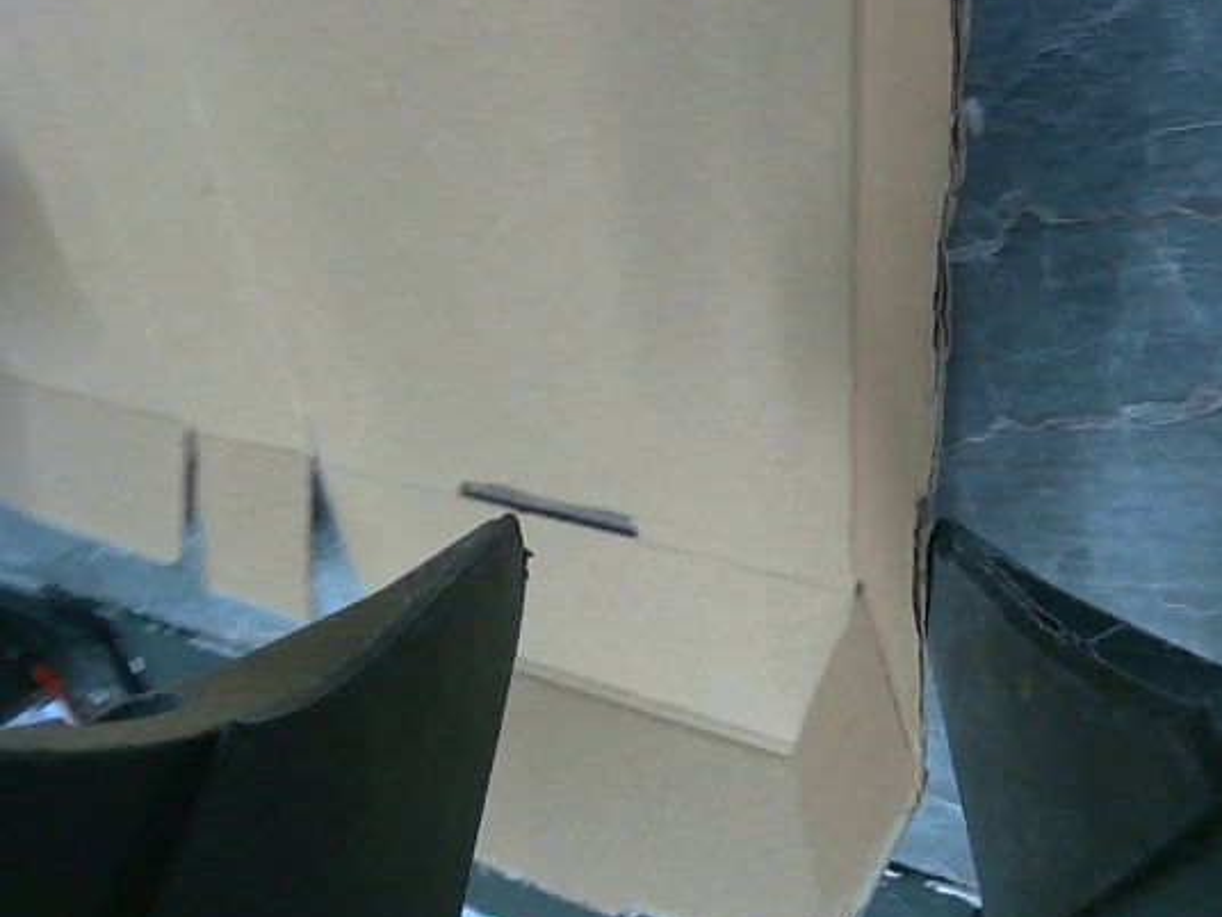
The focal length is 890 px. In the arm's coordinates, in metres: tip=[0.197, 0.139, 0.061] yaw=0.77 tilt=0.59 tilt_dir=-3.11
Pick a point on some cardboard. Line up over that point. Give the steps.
Cardboard: at (543, 192)
Where the gripper would land: (831, 409)
Gap right in the image ~ -0.071 m
Gap up in the image ~ 0.039 m
Image right, in the arm's axes = (cos(yaw), sin(yaw)) = (cos(0.77), sin(0.77)) = (0.718, 0.696)
Image up, in the arm's axes = (-sin(yaw), cos(yaw)) = (-0.696, 0.718)
Move = gap right * image right + gap up * image up = -0.071 * (0.718, 0.696) + 0.039 * (-0.696, 0.718) = (-0.078, -0.021) m
Target = tip + move = (0.197, 0.139) + (-0.078, -0.021) = (0.119, 0.118) m
Length of the move = sqrt((-0.078)**2 + (-0.021)**2) = 0.081 m
Lined up to begin with (within 0.02 m)? 0.081 >= 0.02, so no
